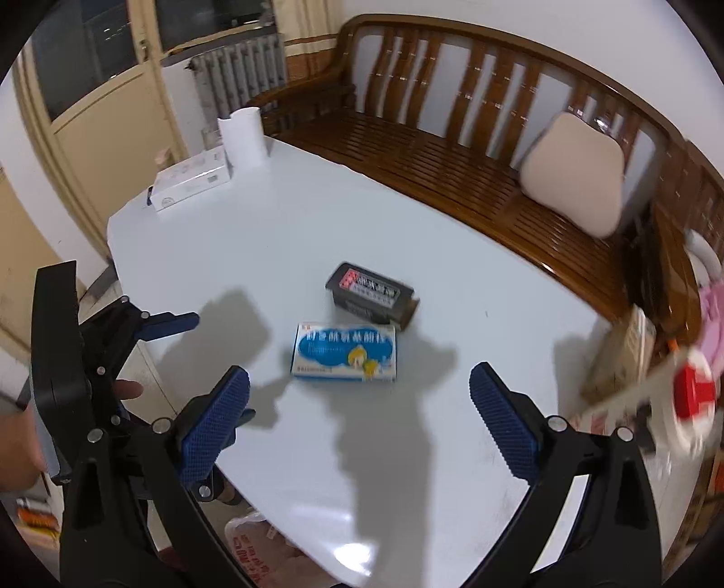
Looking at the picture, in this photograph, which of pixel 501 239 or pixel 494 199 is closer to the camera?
pixel 501 239

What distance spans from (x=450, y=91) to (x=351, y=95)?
559mm

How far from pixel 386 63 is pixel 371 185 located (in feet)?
3.512

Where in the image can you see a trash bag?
(258, 543)

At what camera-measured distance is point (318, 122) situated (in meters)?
1.196

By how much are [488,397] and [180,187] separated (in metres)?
0.619

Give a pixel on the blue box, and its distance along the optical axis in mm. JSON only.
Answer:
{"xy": [346, 353], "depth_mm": 285}

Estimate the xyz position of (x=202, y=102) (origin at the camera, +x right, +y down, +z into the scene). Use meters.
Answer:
(-0.720, -0.851, 0.889)

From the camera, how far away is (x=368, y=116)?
4.010 ft

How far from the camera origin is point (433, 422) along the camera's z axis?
0.261 m

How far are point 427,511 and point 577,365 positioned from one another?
26.5 centimetres

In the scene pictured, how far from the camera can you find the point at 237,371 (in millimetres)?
97

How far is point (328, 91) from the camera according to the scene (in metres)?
1.131

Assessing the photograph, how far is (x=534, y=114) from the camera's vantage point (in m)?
0.796

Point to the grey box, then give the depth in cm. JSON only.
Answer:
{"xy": [371, 294], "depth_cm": 32.2}

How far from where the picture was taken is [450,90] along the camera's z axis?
97.0 cm

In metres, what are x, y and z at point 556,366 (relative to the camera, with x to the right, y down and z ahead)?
(0.250, 0.097, 0.285)

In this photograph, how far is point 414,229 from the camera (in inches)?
16.48

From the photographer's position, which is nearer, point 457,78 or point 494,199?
point 494,199

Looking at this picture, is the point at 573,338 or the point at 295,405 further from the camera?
the point at 573,338
